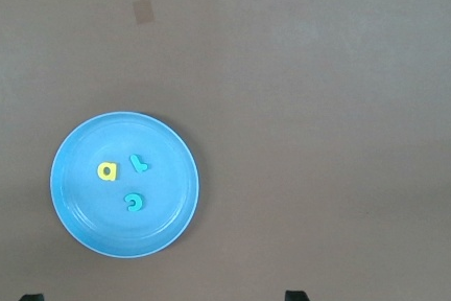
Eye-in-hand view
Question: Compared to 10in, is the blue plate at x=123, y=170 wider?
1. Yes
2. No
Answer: 2

